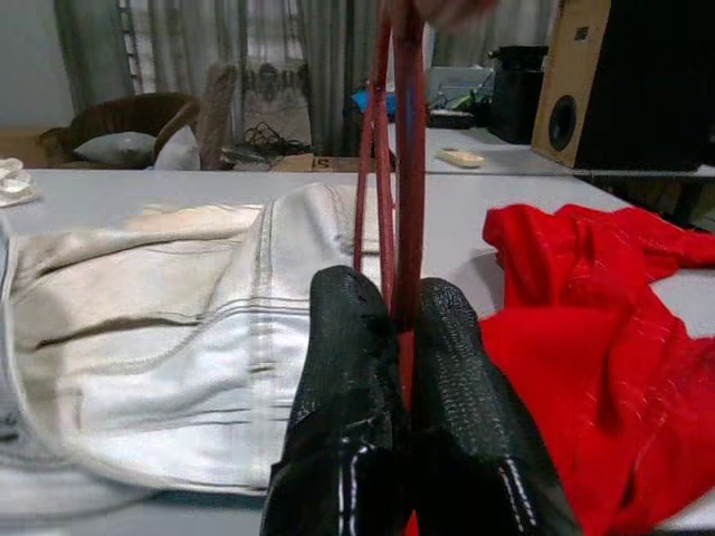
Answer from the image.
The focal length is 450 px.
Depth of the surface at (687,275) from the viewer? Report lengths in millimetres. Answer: 464
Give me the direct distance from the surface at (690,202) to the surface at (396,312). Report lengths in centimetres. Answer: 109.4
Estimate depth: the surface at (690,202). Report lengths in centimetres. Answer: 92.5
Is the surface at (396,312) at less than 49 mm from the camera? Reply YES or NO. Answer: NO
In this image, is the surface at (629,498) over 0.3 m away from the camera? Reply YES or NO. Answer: NO
